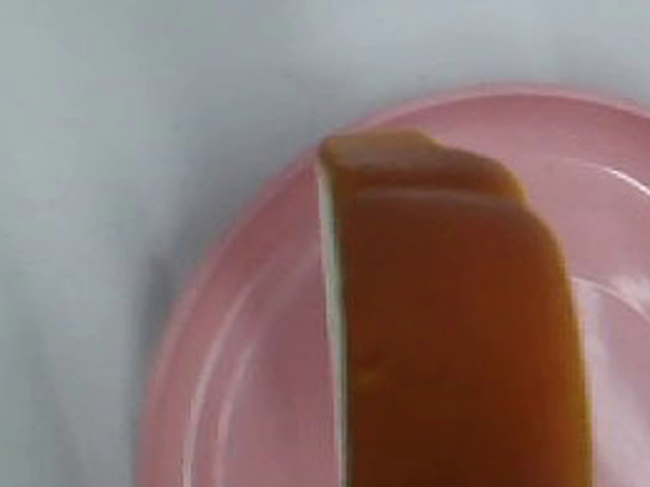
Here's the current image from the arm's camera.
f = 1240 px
Euclidean the surface at (593, 287)–the surface at (608, 111)	0.051 m
point-to-point distance the surface at (109, 94)–the surface at (11, 58)	0.026 m
measured depth of the surface at (109, 94)	0.342 m
measured depth of the surface at (608, 111)	0.333 m
the surface at (533, 109) distance from viewpoint	0.334 m
the surface at (340, 96) depth	0.353 m
estimated depth of the surface at (593, 287)	0.349 m
